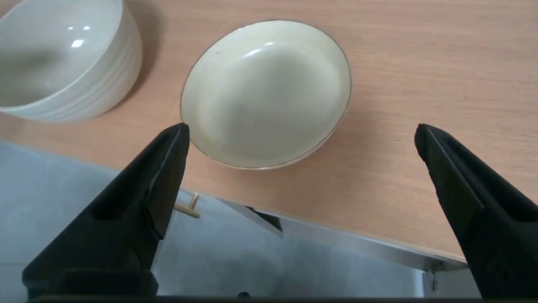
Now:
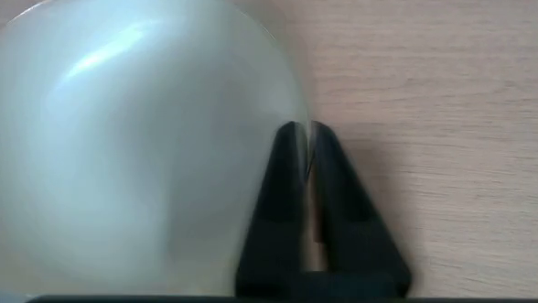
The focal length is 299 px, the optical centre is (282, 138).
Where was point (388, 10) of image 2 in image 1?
[399, 49]
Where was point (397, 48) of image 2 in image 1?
[401, 71]
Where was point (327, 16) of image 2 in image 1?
[361, 49]
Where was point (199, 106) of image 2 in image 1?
[278, 94]
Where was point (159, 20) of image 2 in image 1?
[261, 43]
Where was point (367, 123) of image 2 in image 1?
[376, 112]
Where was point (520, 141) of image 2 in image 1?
[465, 130]
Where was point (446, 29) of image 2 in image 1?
[433, 63]
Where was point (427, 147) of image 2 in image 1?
[409, 129]
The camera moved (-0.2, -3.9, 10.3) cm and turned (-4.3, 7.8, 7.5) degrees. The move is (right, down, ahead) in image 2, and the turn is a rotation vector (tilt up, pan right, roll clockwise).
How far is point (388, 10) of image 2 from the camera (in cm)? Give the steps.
In image 1: (399, 49)
Lens distortion: small
Corrected for the turn = (399, 49) rotated by (4.3, -7.8, -7.5) degrees = (343, 16)
Shift in x = 343 - 388 = -45 px
Pixels from centre = 343 - 282 = 61 px
Depth = (focal length · move right - pixels from centre · move ahead) / shift = (299 · (-0.2) - 61 · 10.3) / (-45) = (-59.8 - 628.3) / (-45) = -688.1 / (-45) = 15.3 cm
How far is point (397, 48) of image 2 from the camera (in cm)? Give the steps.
In image 1: (401, 71)
Lens distortion: small
Corrected for the turn = (401, 71) rotated by (4.3, -7.8, -7.5) degrees = (347, 38)
Shift in x = 347 - 397 = -50 px
Pixels from centre = 347 - 282 = 65 px
Depth = (focal length · move right - pixels from centre · move ahead) / shift = (299 · (-0.2) - 65 · 10.3) / (-50) = (-59.8 - 669.5) / (-50) = -729.3 / (-50) = 14.6 cm
